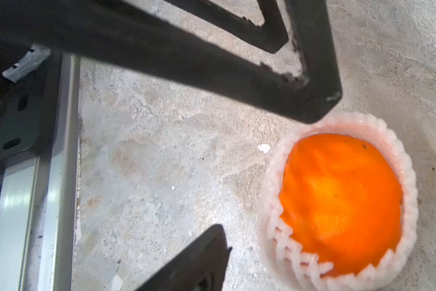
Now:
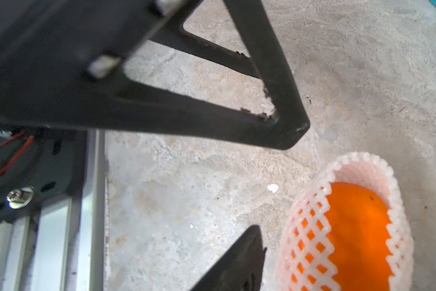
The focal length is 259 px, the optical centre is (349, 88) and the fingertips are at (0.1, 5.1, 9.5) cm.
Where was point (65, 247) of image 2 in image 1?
[31, 209]
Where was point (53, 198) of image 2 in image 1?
[17, 156]
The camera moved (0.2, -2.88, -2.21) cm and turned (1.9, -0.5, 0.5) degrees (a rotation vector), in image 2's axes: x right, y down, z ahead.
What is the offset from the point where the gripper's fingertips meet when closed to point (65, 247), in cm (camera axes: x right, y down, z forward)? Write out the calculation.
Match in image 1: (31, 209)
Lens distortion: small
With the camera's turn undone = (31, 209) rotated by (-1.9, 0.5, -0.5) degrees = (33, 221)
Parallax in x = 33 − 65 = -32 px
Pixels from centre = 33 − 349 = -316 px
Depth = (focal length × move right − pixels from centre × move ahead) / parallax = (259 × 0.2 − (-316) × (-2.21)) / (-32) = (51.8 − 698.36) / (-32) = -646.56 / (-32) = 20.2 cm
Right of the camera ≈ -22.3 cm
Down from the camera ≈ 11.5 cm
Offset = (right, down, depth) − fingertips = (-22.3, 11.5, 20.2) − (0.1, 5.1, 9.5) = (-22.4, 6.4, 10.7) cm
Is that point where the fingertips would close? no
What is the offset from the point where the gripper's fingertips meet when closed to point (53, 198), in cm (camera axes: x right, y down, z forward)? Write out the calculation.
Match in image 1: (17, 156)
Lens distortion: small
With the camera's turn undone = (17, 156) rotated by (-1.9, 0.5, -0.5) degrees = (20, 167)
Parallax in x = 20 − 53 = -33 px
Pixels from centre = 20 − 349 = -329 px
Depth = (focal length × move right − pixels from centre × move ahead) / parallax = (259 × 0.2 − (-329) × (-2.21)) / (-33) = (51.8 − 727.09) / (-33) = -675.29 / (-33) = 20.5 cm
Right of the camera ≈ -23.6 cm
Down from the camera ≈ 8.0 cm
Offset = (right, down, depth) − fingertips = (-23.6, 8.0, 20.5) − (0.1, 5.1, 9.5) = (-23.7, 2.9, 11.0) cm
Is that point where the fingertips would close? no
